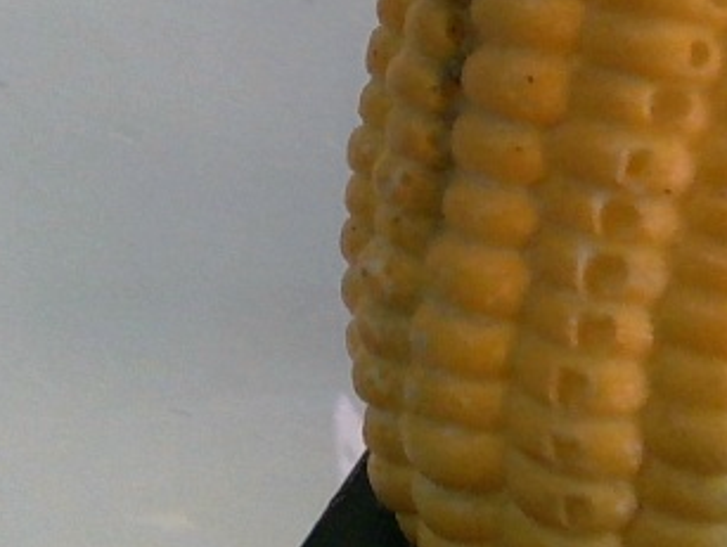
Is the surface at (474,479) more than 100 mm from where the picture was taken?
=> No.
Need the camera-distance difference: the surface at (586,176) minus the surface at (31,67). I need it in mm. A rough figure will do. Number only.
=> -114
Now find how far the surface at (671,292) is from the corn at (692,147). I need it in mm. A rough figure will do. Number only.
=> 10
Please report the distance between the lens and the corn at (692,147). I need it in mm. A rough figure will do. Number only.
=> 58
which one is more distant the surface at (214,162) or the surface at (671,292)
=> surface at (214,162)
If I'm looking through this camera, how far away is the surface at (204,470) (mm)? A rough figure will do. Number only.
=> 178
